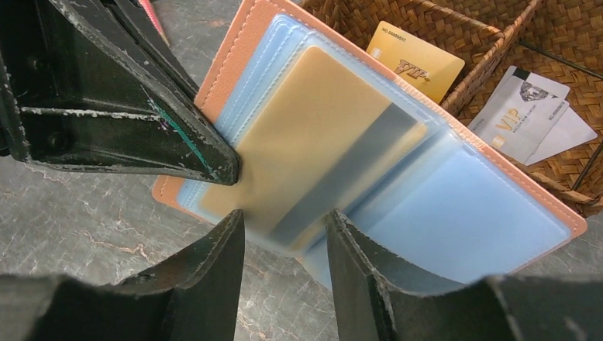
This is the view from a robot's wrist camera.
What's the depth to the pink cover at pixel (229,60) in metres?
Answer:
0.115 metres
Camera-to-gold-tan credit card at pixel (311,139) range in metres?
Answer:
0.122 metres
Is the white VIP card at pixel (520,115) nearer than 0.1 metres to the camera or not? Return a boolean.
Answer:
False
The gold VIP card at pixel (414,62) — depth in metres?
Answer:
0.307 metres
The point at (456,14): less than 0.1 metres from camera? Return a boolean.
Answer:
False
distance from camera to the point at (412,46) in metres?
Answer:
0.304 metres
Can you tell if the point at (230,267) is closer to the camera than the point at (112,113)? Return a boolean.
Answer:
True
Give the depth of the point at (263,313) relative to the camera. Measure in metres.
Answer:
0.250 metres
